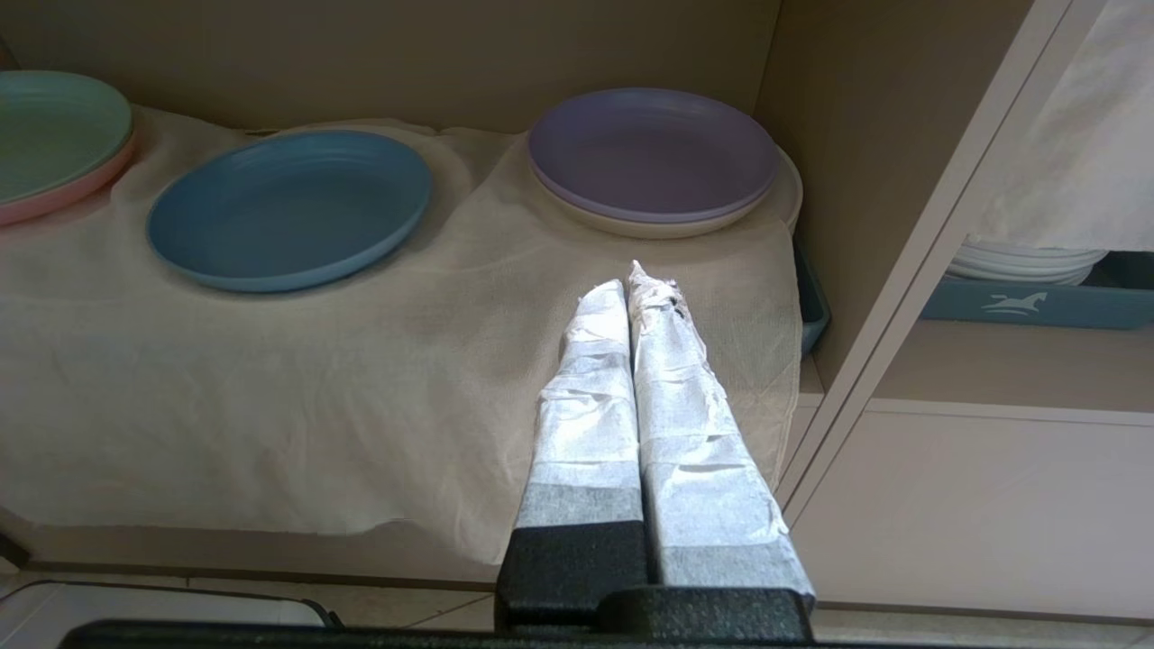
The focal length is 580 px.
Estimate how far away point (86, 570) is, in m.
0.72
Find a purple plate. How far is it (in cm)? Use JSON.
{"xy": [652, 152], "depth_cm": 51.4}
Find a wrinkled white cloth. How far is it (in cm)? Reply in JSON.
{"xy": [270, 388], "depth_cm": 42.9}
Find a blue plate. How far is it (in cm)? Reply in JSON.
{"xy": [288, 208], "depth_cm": 45.2}
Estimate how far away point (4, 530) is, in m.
0.65
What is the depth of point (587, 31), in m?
0.59
